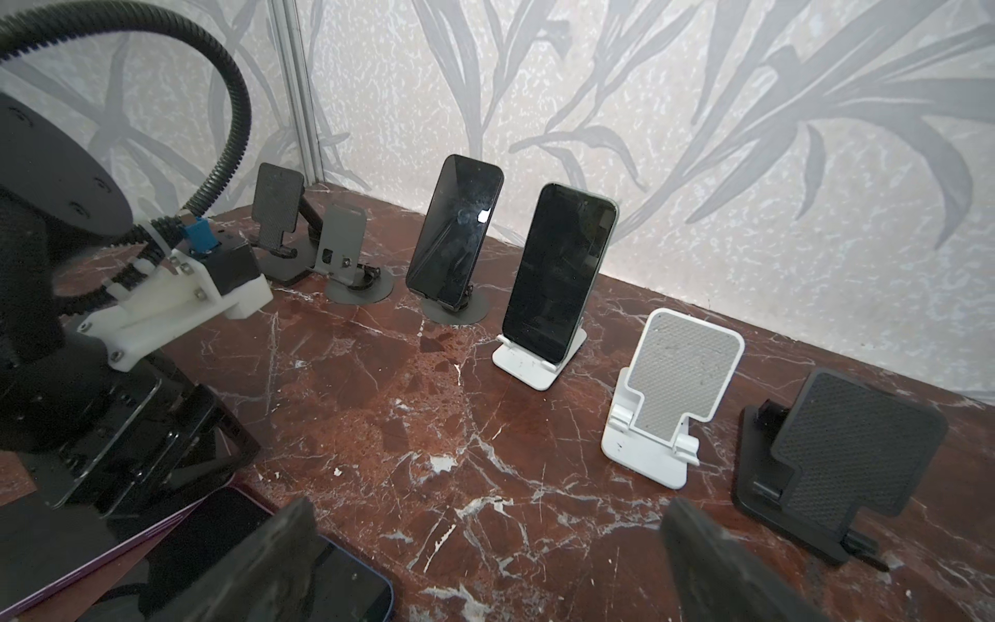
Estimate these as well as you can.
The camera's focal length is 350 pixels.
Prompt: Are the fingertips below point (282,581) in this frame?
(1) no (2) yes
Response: 1

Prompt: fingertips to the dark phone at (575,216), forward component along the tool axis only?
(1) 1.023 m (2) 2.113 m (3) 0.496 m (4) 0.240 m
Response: 4

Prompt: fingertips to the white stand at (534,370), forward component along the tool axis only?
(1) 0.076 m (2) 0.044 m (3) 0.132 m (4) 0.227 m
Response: 4

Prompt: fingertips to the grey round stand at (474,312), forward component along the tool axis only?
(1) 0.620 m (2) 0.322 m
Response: 2

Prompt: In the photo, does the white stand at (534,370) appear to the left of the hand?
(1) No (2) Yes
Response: 1

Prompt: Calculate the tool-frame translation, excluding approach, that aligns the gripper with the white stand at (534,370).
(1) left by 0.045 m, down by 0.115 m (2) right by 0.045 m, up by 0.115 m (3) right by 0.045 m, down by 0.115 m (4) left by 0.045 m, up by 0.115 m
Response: 3

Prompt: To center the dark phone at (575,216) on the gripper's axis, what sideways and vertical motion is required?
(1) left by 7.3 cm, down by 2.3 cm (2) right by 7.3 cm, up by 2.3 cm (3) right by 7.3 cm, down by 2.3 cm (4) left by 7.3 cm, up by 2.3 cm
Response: 2

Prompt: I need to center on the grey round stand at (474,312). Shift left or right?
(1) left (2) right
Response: 1

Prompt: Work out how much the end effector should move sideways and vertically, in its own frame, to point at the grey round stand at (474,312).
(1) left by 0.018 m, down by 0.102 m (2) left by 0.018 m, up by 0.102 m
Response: 1

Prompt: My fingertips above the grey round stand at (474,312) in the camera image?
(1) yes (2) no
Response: 2

